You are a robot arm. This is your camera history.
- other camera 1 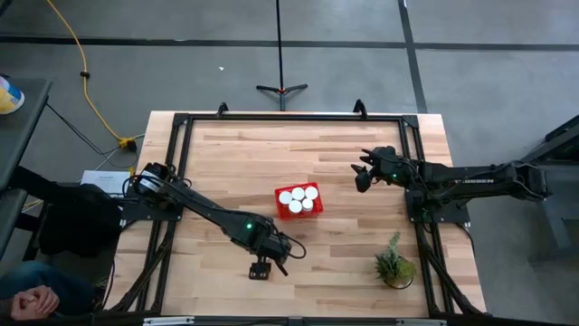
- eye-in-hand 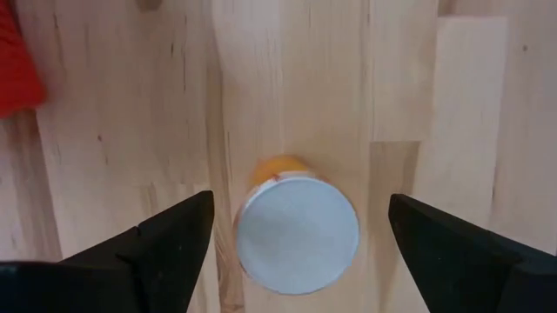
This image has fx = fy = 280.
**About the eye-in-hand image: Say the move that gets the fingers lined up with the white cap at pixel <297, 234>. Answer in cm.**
left 0.4, then down 0.5

